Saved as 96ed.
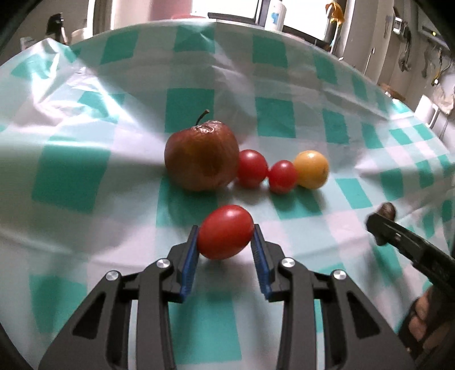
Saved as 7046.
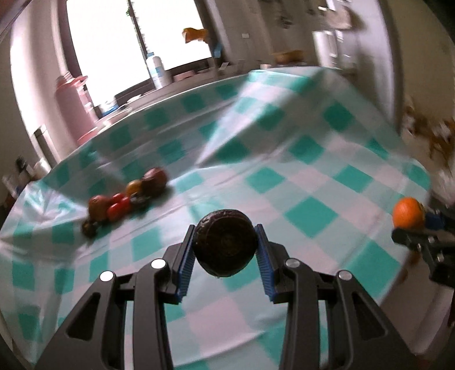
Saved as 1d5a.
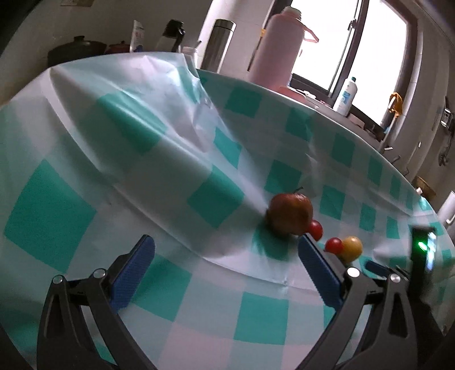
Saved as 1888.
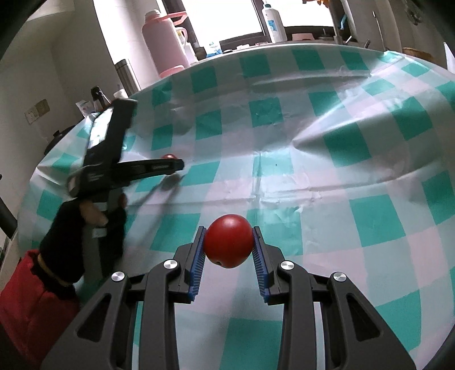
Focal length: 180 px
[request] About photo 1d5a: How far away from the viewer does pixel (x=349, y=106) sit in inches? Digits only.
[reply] 28.7
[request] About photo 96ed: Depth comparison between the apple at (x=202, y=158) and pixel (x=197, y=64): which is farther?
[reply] pixel (x=197, y=64)
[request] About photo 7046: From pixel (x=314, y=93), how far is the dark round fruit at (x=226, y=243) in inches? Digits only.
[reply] 14.9
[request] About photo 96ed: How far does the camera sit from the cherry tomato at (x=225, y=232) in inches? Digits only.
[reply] 3.9
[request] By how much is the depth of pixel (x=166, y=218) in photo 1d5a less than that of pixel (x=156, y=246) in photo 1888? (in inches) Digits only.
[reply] 1.6
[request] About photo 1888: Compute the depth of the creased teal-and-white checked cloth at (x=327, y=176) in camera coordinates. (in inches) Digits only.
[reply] 7.4
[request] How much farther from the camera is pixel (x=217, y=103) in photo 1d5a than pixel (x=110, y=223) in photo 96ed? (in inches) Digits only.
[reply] 6.8
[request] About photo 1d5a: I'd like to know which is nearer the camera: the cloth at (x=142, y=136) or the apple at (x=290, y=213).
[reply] cloth
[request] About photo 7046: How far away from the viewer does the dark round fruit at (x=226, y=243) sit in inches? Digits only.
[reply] 3.9
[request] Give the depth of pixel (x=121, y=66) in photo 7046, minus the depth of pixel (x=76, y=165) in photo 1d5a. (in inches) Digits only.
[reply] 29.4
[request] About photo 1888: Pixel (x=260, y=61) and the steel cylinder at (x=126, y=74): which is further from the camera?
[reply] steel cylinder at (x=126, y=74)
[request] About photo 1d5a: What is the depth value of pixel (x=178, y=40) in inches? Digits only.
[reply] 12.7
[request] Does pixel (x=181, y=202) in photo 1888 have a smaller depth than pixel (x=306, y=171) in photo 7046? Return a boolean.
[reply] true
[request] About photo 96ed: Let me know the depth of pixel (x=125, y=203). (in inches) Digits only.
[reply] 5.2
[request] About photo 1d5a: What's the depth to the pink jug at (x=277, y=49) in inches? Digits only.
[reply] 15.1
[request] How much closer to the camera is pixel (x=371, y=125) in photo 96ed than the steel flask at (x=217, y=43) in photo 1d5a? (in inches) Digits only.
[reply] 5.2
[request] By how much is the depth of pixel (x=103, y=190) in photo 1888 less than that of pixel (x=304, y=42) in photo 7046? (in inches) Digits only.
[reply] 29.6
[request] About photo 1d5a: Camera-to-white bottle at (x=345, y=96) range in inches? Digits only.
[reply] 27.6
